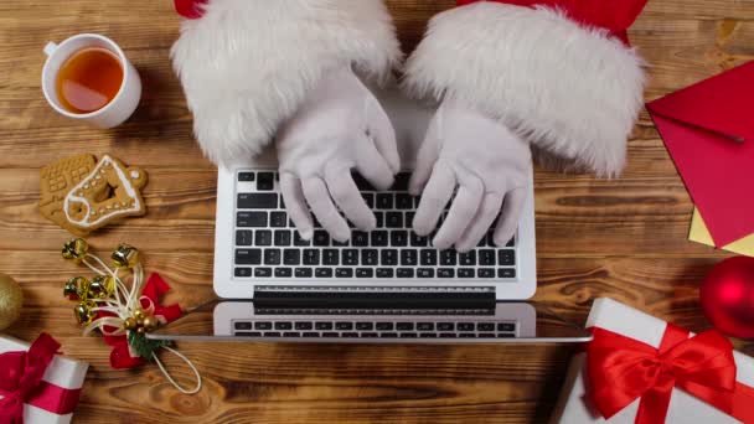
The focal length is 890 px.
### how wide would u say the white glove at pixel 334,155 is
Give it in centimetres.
11.2 centimetres, roughly.

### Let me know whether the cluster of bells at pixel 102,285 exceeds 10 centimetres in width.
No.

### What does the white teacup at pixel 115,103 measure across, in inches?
3.3 inches, roughly.

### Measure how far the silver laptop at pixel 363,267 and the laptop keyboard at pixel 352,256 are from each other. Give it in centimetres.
Best guess: 1.5 centimetres.

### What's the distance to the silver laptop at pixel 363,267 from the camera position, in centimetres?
Around 83.3 centimetres.

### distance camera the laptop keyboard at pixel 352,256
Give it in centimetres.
I'd say 83.5 centimetres.

